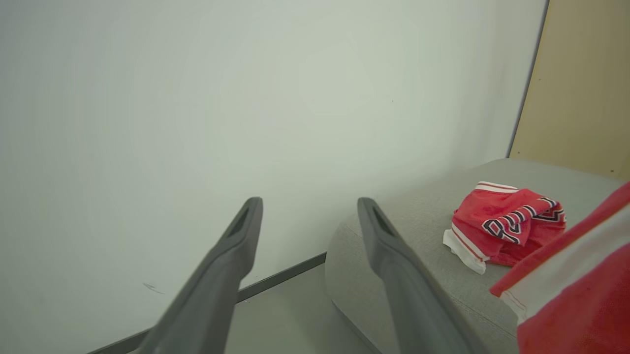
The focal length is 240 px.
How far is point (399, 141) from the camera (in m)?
1.007
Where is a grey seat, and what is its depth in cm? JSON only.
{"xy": [419, 212], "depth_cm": 60.8}
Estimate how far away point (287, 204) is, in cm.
80.6
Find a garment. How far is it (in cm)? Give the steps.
Position in the image: (508, 220)
Opposite edges: (468, 266), (534, 192)
Size in the image = √((534 - 468)² + (266 - 192)²) = 99 px
Real size ≈ 16.7 cm
Depth = focal length · real size / size in the image = 240 · 16.7 / 99 = 40.5 cm
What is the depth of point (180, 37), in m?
0.509
